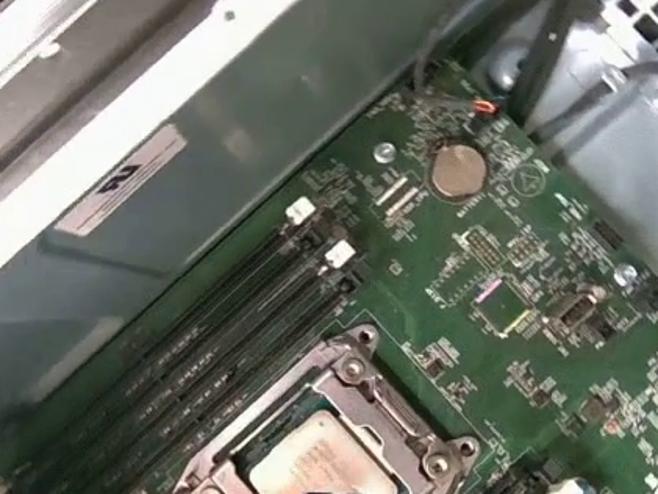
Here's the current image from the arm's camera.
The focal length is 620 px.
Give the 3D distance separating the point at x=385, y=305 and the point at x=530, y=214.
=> ~65 mm
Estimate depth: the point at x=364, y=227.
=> ~235 mm
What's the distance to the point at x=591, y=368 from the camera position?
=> ~233 mm
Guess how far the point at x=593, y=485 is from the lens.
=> ~229 mm
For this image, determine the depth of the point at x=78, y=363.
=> ~224 mm
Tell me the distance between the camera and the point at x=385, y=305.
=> ~232 mm
